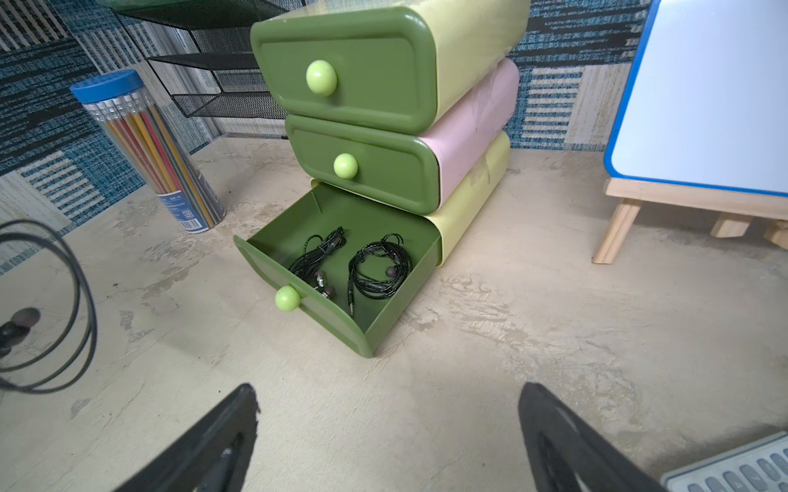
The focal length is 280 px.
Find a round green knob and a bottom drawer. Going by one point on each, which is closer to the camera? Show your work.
Round green knob: at (321, 74), depth ≈ 22.1 cm
Bottom drawer: at (326, 209), depth ≈ 40.9 cm
Compare the depths: 22.1 < 40.9
Closer to the camera: round green knob
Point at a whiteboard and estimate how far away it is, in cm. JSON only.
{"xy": [702, 120], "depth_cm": 21.8}
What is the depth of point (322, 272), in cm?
33.1
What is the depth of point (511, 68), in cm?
30.6
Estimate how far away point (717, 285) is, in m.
0.261
